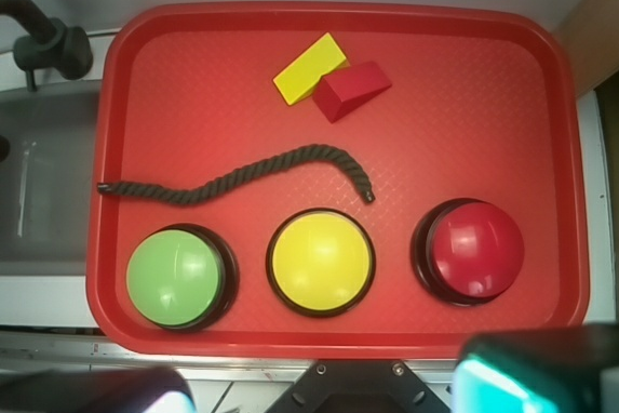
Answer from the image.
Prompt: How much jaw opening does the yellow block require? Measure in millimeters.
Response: 28

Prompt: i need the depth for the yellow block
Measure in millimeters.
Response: 295

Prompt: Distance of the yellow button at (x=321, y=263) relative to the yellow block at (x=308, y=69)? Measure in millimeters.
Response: 166

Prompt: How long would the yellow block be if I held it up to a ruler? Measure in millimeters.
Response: 63

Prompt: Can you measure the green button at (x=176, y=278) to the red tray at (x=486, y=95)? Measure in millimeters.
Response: 305

